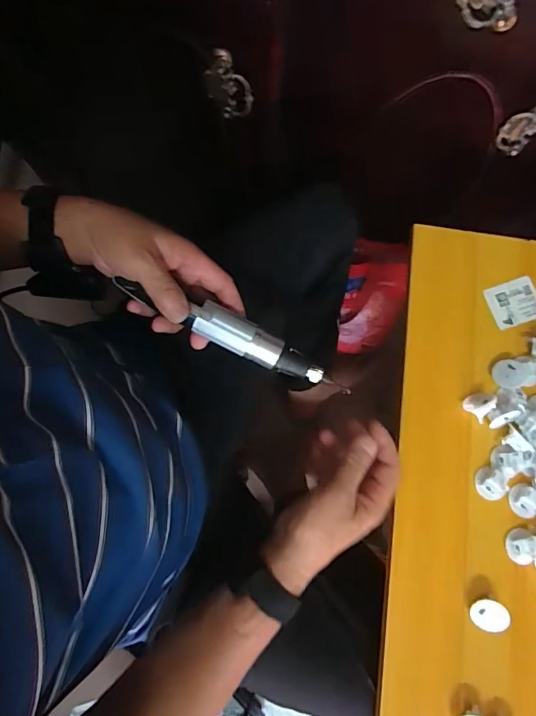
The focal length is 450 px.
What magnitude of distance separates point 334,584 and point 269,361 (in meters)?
0.295

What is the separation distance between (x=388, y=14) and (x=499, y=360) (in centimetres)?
35.6

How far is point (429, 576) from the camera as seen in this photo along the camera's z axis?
46.6cm

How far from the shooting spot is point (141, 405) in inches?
16.31

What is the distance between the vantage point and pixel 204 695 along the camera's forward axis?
1.142 ft

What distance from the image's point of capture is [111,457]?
0.344 meters

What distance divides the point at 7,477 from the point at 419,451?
1.287ft

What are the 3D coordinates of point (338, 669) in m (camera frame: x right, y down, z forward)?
(0.071, 0.314, 0.465)

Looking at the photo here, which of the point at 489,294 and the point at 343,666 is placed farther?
the point at 489,294

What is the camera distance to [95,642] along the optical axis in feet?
1.143

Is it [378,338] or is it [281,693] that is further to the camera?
[378,338]

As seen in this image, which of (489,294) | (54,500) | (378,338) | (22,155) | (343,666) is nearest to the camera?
(54,500)

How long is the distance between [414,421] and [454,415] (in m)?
0.042

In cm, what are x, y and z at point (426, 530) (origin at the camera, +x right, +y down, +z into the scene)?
(16.5, 17.9, 47.8)

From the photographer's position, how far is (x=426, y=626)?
45.8cm

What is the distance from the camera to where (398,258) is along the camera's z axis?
2.633ft

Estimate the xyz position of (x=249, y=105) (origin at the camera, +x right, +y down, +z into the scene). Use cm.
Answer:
(-2.0, -27.6, 49.2)

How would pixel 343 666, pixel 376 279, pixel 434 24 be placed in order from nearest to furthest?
pixel 434 24 → pixel 343 666 → pixel 376 279

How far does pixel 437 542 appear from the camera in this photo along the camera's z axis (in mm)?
473

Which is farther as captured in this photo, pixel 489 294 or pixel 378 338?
pixel 378 338

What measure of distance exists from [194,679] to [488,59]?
615 millimetres

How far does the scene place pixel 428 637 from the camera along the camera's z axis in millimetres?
456

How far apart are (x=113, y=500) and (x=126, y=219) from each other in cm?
22.9
